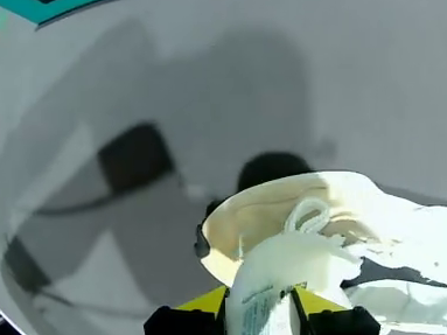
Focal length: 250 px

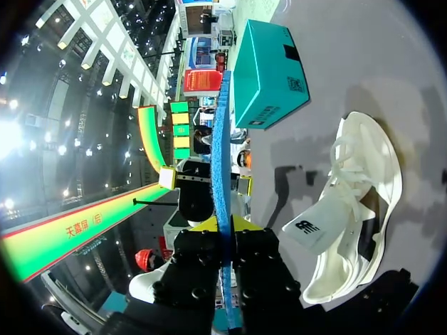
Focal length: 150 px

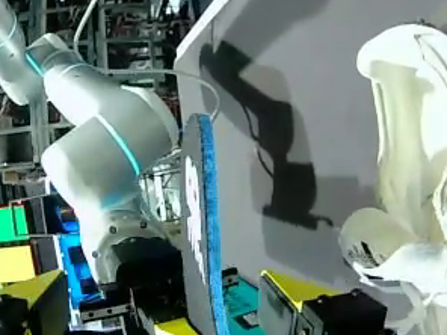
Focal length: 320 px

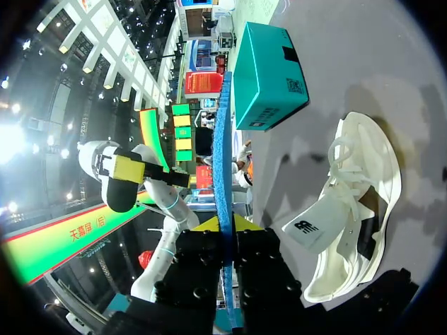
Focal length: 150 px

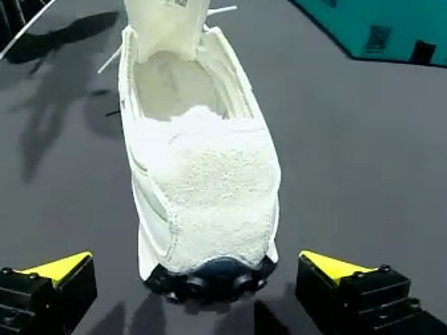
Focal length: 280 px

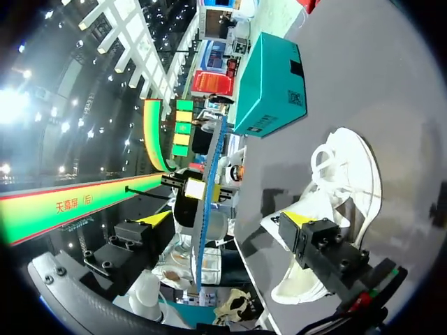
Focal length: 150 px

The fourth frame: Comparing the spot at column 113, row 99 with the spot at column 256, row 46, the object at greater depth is the spot at column 113, row 99.
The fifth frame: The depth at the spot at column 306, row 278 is 11 cm.
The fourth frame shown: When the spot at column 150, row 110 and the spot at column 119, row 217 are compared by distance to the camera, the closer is the spot at column 119, row 217.
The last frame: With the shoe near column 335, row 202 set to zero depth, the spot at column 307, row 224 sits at -7 cm.
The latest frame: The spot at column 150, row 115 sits 666 cm from the camera.
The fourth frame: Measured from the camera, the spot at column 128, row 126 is 588 cm away.
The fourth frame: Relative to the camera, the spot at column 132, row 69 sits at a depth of 492 cm.
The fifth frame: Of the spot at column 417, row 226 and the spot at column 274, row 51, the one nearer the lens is the spot at column 417, row 226.
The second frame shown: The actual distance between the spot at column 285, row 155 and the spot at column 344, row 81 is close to 33 cm.
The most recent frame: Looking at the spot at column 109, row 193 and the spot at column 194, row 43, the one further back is the spot at column 194, row 43.
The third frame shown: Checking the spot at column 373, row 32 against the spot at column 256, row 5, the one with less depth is the spot at column 373, row 32.
